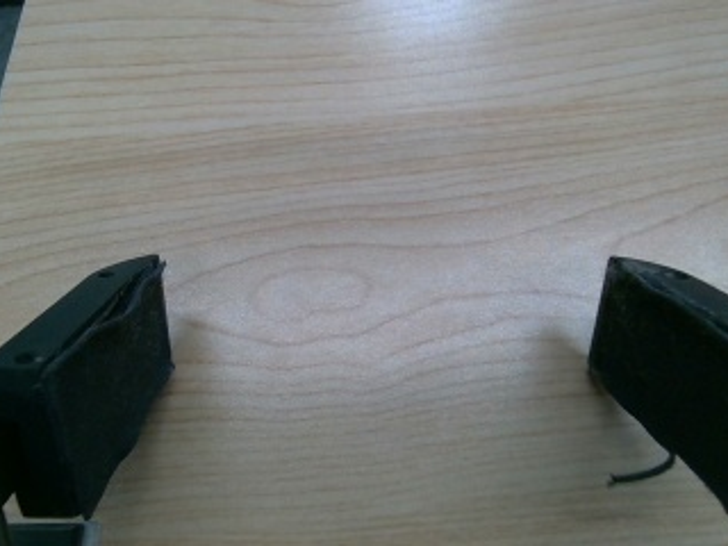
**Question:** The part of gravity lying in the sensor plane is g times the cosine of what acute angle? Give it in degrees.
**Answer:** 68

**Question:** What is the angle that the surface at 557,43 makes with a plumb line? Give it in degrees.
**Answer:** 90

